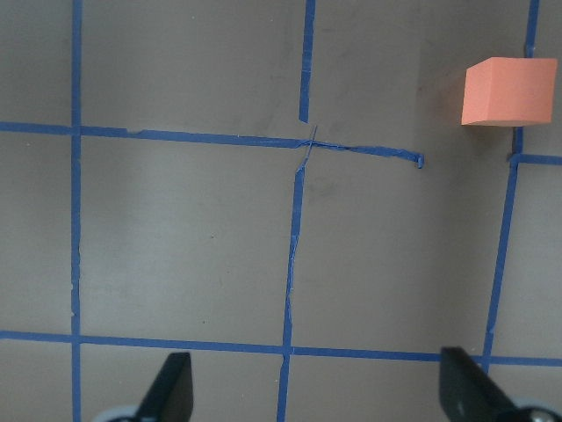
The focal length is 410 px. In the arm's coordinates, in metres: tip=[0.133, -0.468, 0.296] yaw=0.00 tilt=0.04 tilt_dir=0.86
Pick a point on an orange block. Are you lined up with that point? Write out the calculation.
Orange block: at (507, 91)
Spot straight below the gripper: (289, 244)
Gap right in the image ~ 0.206 m
Gap up in the image ~ 0.150 m
Image right, in the arm's axes = (cos(yaw), sin(yaw)) = (cos(0.00), sin(0.00)) = (1.000, 0.000)
Image up, in the arm's axes = (-sin(yaw), cos(yaw)) = (0.000, 1.000)
Move = gap right * image right + gap up * image up = 0.206 * (1.000, 0.000) + 0.150 * (0.000, 1.000) = (0.206, 0.150) m
Goal = tip + move = (0.133, -0.468) + (0.206, 0.150) = (0.339, -0.318) m
Distance to move = sqrt(0.206**2 + 0.150**2) = 0.255 m
Lined up (within 0.02 m)? 0.255 >= 0.02, so no
